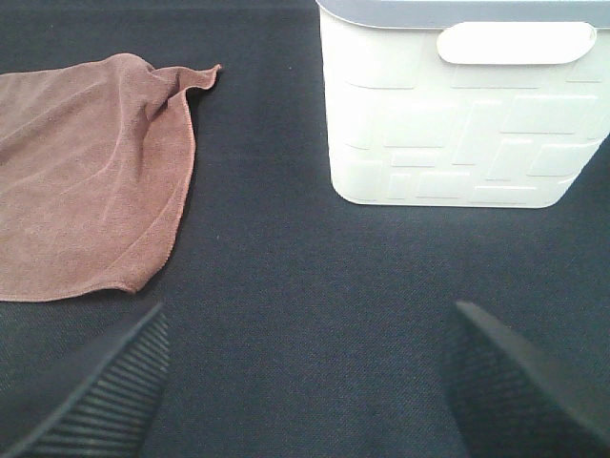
The z-distance from the camera to point <375, 197> is 432 mm.
Along the camera's viewing axis, the white bin at <457, 114> is 339 mm out.
Of point <177, 219> and point <390, 156>, the one farther from the camera is point <177, 219>.
Seen from the camera, point <322, 305> lies at a depth of 392 mm.
Relative to the camera, point <279, 155> sits at a depth of 497 mm.
Seen from the camera, point <511, 188> lies at a depth of 406 mm.
